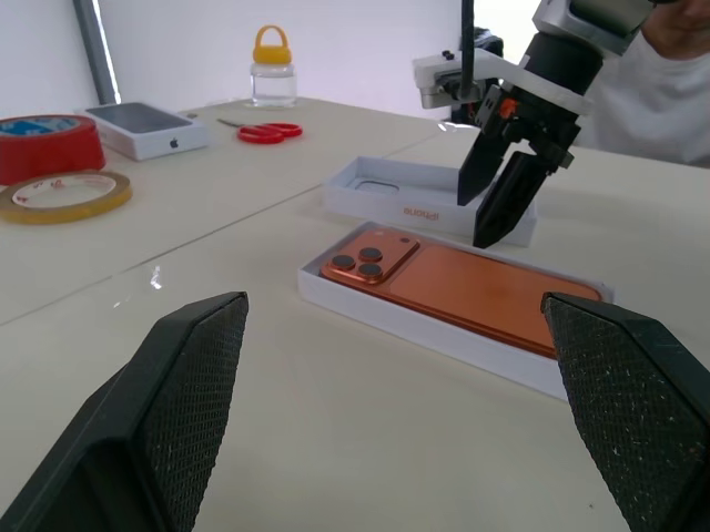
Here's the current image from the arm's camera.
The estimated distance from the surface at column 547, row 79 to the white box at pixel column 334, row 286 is 17.9 centimeters.
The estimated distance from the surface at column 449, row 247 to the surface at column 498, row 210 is 4.4 centimeters.
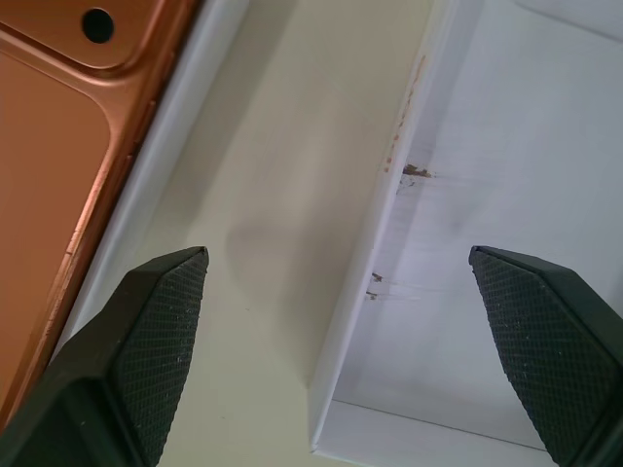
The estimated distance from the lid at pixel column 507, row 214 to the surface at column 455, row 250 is 2.0 centimeters.
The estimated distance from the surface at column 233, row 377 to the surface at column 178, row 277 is 5.8 centimeters.
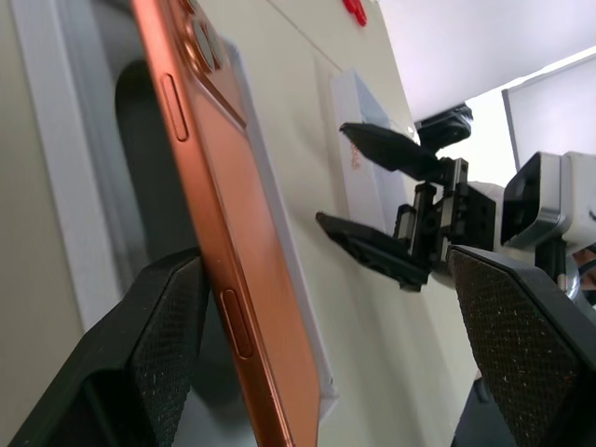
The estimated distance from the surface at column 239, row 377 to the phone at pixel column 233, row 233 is 3.4 centimeters.
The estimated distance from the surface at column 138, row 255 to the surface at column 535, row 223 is 17.3 centimeters.
